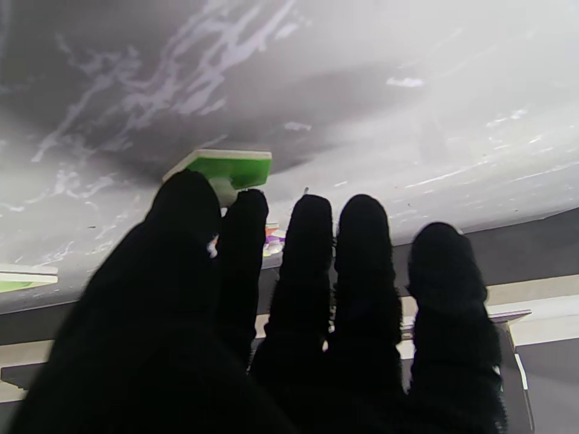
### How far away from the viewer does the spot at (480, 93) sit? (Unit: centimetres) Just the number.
11.5

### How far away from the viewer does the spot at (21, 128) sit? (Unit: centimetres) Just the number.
7.8

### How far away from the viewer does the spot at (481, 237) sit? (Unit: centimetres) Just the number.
62.6

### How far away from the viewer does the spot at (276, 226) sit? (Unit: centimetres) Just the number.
25.5

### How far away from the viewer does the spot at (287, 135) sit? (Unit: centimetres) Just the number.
11.5

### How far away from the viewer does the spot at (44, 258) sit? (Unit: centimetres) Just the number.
22.1

